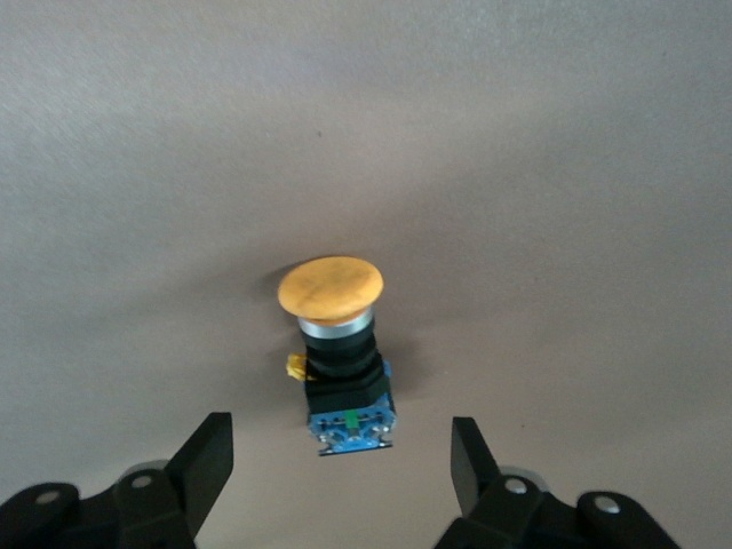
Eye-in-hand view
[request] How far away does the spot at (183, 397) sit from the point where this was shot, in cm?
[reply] 20.1 centimeters
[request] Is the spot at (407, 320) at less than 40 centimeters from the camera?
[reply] yes
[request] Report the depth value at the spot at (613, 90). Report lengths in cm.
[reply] 16.0 centimeters
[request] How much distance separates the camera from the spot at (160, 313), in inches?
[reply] 7.2 inches
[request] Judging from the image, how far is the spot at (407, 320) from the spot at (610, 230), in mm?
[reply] 93 millimeters
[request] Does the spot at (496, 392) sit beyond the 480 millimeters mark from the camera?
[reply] no
